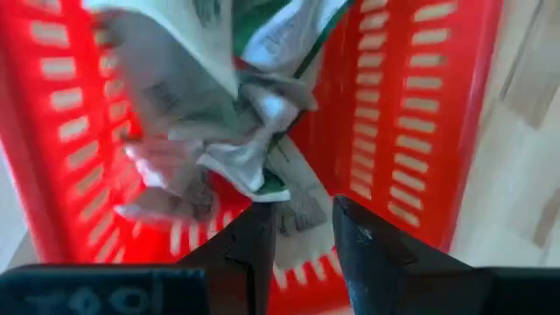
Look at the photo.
on the wrist cam picture how far up or down is the red basket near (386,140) from where the fingers aim
Measure in mm. Roughly is fine. In the end effector frame, the vertical misalignment between the approach axis and the red basket is 24 mm up.
Which direction and how far sideways to align the fingertips with the red basket? Measure in mm. Roughly is fine. To be in line with the red basket, the fingertips should slide 32 mm right.
How far in front of the end effector tip, along its axis, is the red basket? Measure in mm. Roughly is fine. Projected onto the approach axis, the distance from the fingertips to the red basket comes to 13 mm.
